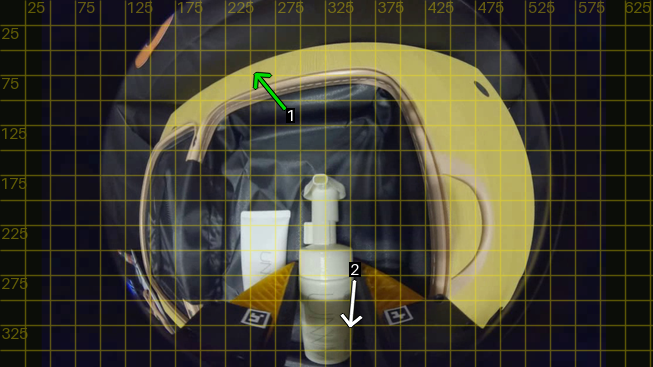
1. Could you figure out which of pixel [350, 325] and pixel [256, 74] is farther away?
My answer is pixel [256, 74].
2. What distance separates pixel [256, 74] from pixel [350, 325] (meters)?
They're about 0.528 m apart.
